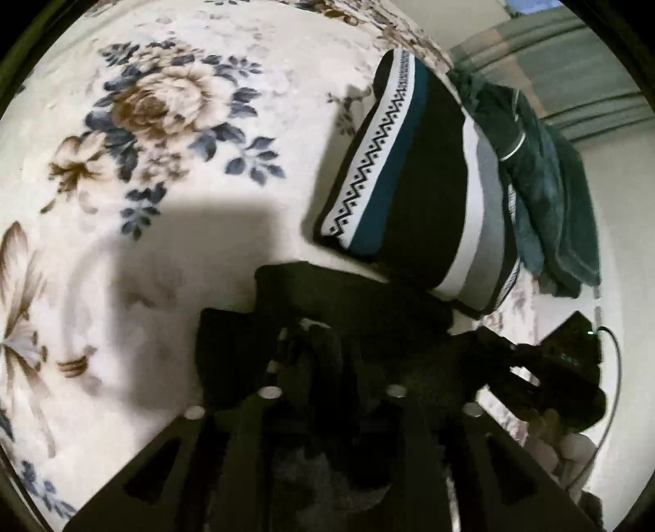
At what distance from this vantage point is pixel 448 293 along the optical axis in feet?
0.648

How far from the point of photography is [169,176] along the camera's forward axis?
13.5 cm

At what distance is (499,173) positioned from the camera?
0.849ft

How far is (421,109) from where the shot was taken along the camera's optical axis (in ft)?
0.538

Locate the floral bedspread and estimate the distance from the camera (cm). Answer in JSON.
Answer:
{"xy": [172, 134], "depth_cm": 13.7}

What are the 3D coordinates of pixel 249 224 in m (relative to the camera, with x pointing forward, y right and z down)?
(0.170, -0.057, -0.037)

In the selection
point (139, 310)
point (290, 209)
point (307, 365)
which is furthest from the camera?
point (290, 209)

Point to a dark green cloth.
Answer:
(545, 196)

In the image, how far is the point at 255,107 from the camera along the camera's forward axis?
18.1 cm

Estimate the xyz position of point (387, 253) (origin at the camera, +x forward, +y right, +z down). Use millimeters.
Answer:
(164, 39, -15)

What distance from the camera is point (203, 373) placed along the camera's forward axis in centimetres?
13.2

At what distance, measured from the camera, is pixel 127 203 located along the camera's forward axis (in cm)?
11.7

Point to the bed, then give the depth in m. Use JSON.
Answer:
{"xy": [172, 253], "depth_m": 0.134}

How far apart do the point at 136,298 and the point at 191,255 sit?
4.6cm

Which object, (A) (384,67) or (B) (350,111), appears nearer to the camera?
(A) (384,67)

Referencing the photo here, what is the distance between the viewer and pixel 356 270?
0.723ft

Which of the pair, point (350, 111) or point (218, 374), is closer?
point (218, 374)

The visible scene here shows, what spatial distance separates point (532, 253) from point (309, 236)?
2.558 ft

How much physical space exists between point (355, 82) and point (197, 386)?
0.394 m

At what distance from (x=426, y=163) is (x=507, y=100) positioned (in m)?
0.669
